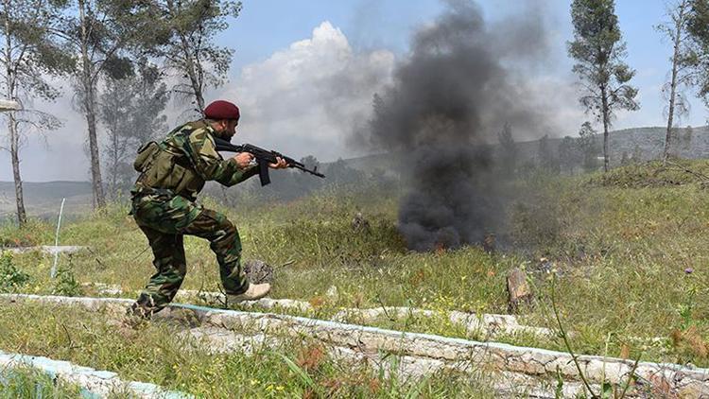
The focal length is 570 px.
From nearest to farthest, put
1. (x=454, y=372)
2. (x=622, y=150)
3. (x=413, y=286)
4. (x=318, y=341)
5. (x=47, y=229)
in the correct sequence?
(x=454, y=372)
(x=318, y=341)
(x=413, y=286)
(x=47, y=229)
(x=622, y=150)

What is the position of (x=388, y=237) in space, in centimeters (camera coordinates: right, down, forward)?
(56, 64, 949)

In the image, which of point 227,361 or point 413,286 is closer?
point 227,361

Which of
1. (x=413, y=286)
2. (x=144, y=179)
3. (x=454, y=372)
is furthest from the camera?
(x=413, y=286)

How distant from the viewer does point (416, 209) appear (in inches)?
398

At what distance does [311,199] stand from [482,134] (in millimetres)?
6341

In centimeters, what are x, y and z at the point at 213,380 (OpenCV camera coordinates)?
(-79, 101, 317)

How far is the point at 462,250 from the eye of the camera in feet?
27.2

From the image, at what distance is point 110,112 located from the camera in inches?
1506

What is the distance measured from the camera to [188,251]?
10.2 m

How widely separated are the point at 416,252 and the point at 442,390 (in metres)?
5.50

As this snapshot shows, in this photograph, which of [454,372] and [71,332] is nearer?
[454,372]

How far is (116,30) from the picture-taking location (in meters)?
20.3

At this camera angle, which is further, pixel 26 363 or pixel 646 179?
pixel 646 179

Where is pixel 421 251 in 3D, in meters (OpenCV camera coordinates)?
(1.05, 0.81, 8.91)

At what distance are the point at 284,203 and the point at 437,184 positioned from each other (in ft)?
21.9

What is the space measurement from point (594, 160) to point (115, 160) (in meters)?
31.4

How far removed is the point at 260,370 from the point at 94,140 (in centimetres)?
1869

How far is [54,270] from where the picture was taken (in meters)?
7.29

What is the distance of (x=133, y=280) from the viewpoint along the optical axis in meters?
7.13

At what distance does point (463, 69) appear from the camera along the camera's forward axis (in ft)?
36.2

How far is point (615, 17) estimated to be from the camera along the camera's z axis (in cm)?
2395

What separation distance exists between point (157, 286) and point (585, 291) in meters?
4.02
